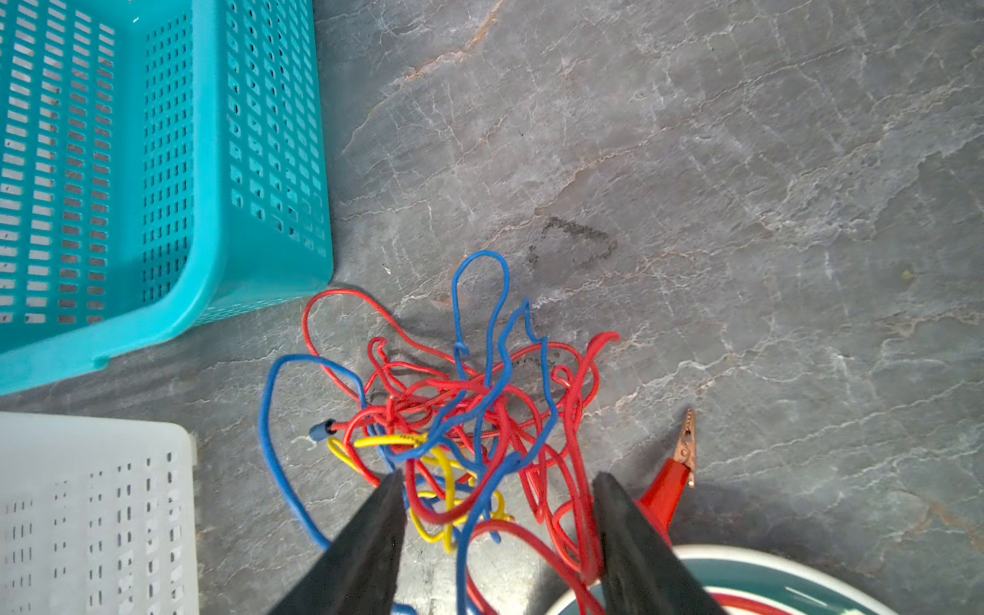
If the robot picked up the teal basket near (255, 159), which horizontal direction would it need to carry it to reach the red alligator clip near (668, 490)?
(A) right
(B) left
A
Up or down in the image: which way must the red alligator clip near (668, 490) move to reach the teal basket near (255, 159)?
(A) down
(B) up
B
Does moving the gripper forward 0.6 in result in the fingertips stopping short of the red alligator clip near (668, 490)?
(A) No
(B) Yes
B
